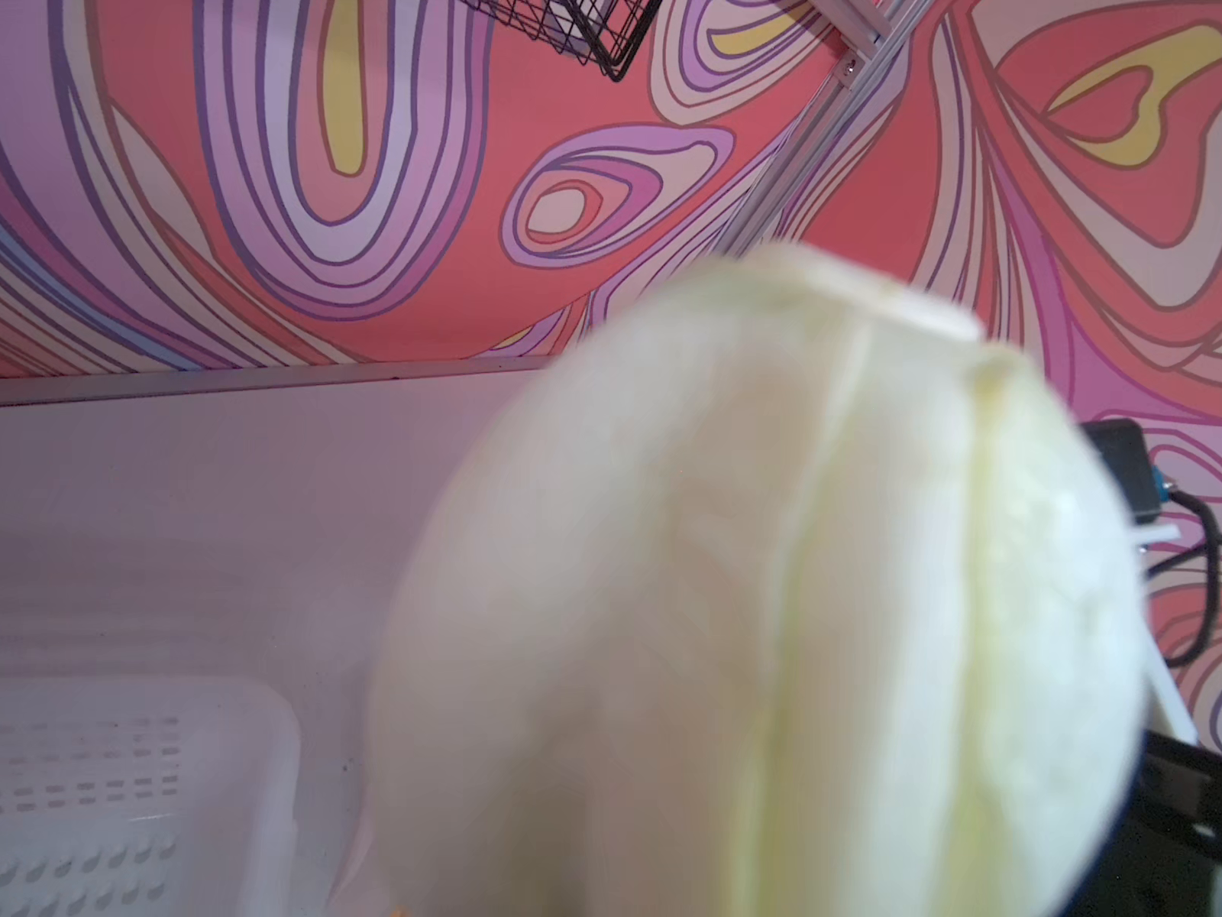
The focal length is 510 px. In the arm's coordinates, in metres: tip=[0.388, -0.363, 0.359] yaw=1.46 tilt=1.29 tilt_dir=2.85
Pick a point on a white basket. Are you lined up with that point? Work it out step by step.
White basket: at (111, 794)
Going straight down, the gripper lands at: (345, 916)
Gap right in the image ~ -0.130 m
Gap up in the image ~ 0.040 m
Image right, in the arm's axes = (cos(yaw), sin(yaw)) = (cos(1.46), sin(1.46)) = (0.111, 0.994)
Image up, in the arm's axes = (-sin(yaw), cos(yaw)) = (-0.994, 0.111)
Move = gap right * image right + gap up * image up = -0.130 * (0.111, 0.994) + 0.040 * (-0.994, 0.111) = (-0.054, -0.125) m
Target = tip + move = (0.388, -0.363) + (-0.054, -0.125) = (0.334, -0.488) m
Distance to move = sqrt((-0.054)**2 + (-0.125)**2) = 0.136 m
Lined up (within 0.02 m)? 0.136 >= 0.02, so no
